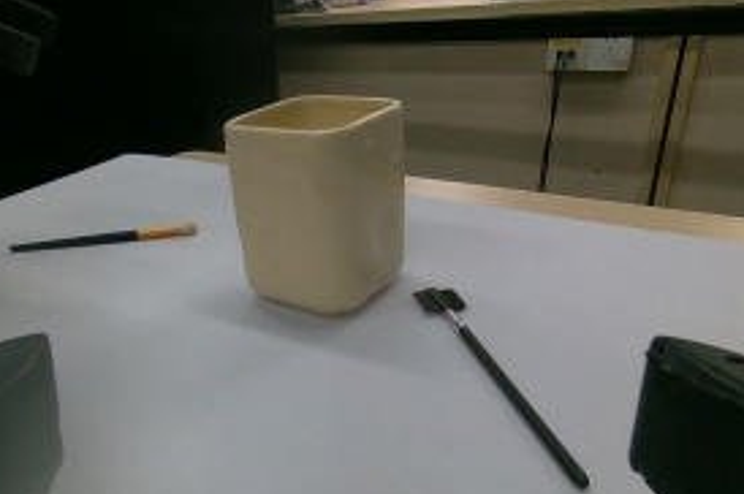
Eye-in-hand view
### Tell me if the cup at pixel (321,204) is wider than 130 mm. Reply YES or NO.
NO

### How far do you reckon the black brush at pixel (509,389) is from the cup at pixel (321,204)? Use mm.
roughly 131 mm

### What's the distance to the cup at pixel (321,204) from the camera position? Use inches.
roughly 12.2 in

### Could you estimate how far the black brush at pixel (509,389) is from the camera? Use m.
roughly 0.273 m

